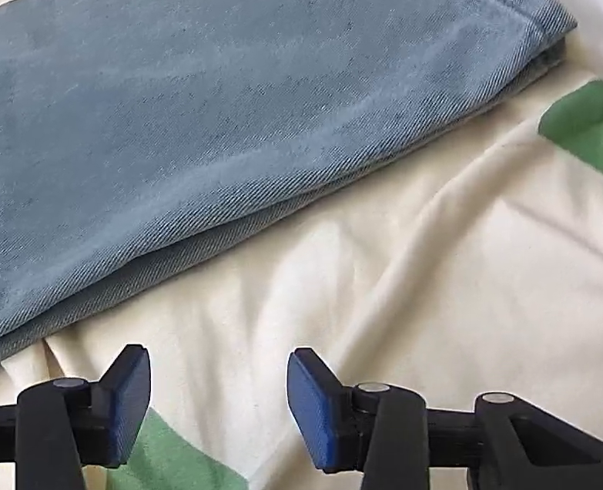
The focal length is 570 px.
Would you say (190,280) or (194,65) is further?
(194,65)

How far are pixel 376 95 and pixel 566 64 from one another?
3.58 inches

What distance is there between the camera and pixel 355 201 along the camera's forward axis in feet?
0.750

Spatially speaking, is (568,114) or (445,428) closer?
(445,428)

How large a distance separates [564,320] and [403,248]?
0.223ft

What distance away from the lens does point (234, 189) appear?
8.95 inches

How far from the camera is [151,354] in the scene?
216mm

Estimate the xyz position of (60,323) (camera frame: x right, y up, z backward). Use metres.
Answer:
(-0.098, -0.033, -0.219)

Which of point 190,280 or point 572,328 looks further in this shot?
point 190,280

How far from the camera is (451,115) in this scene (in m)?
0.223

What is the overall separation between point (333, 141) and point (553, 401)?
0.133 m

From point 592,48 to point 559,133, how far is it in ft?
0.201

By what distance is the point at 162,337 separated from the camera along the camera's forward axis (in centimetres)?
21.8

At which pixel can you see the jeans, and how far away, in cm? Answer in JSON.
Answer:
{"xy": [112, 132], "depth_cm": 25.7}

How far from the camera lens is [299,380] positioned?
0.393 feet

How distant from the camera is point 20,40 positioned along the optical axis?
0.300 meters

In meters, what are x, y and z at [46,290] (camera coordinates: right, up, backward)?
(-0.105, -0.019, -0.221)

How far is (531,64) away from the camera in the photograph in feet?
0.738
